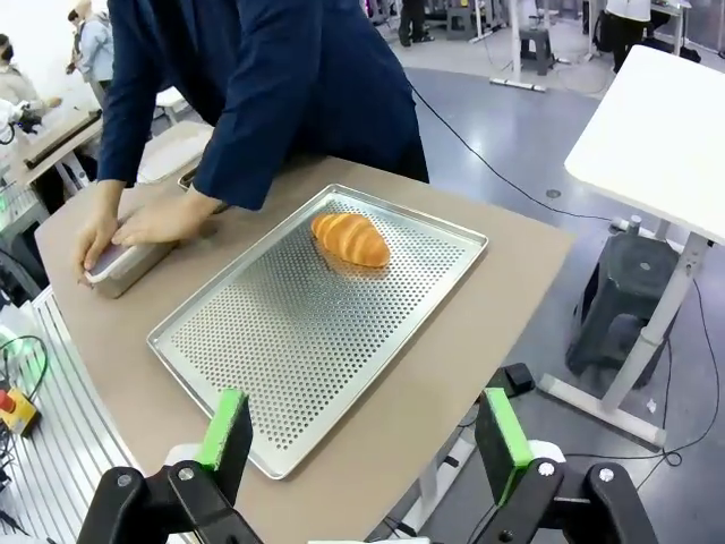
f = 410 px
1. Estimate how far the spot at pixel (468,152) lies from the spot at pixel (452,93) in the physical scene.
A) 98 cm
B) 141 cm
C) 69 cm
A)
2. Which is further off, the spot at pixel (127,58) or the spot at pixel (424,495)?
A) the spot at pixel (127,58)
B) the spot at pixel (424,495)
B)
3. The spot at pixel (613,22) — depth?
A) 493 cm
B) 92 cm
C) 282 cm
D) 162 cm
C)
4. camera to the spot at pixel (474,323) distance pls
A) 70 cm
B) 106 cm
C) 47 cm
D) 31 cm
C)
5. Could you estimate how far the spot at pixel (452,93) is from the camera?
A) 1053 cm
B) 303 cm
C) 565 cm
B)
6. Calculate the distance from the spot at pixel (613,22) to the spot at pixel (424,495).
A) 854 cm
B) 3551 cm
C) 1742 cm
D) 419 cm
D)
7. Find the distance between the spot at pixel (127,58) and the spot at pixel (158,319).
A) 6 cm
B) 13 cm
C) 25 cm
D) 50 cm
D)
